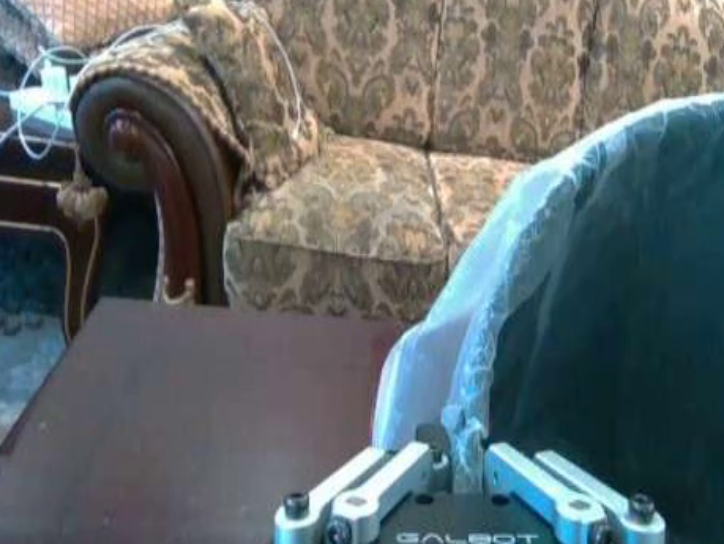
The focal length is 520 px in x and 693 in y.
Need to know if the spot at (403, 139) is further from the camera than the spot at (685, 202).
Yep
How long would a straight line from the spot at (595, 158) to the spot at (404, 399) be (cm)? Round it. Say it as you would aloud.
Twelve centimetres
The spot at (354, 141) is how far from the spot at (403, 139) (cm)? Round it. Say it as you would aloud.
Seventeen centimetres
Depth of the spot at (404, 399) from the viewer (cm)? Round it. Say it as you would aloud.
Twenty-three centimetres
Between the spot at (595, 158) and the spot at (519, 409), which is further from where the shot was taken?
The spot at (519, 409)
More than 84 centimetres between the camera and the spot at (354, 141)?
Yep
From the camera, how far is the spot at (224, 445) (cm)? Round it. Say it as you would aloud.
Sixty-three centimetres
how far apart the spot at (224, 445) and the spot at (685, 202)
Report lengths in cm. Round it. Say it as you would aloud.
Fifty-three centimetres
